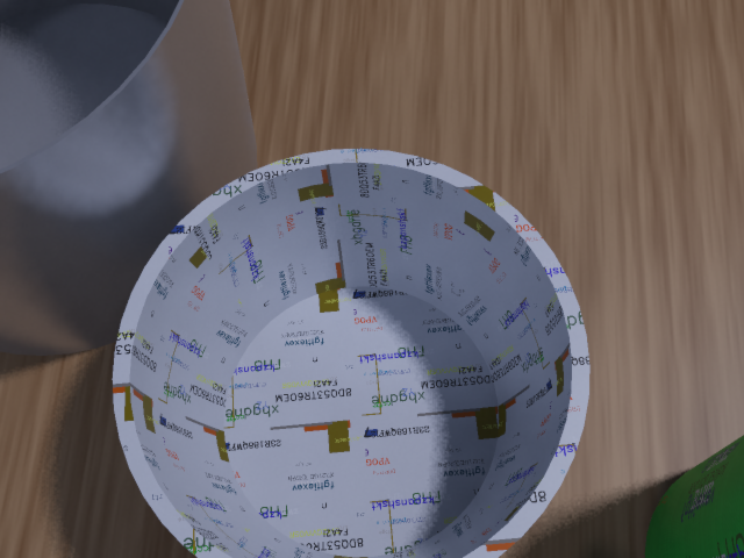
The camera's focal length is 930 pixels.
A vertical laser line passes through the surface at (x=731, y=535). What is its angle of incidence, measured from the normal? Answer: Around 90 deg
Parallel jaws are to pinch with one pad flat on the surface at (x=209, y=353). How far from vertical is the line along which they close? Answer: Around 74 deg
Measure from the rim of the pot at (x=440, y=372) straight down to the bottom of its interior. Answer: Around 69 mm
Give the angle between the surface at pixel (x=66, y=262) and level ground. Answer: Around 88 deg
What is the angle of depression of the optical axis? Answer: Around 68 deg
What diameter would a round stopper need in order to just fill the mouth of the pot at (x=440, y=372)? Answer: Around 126 mm
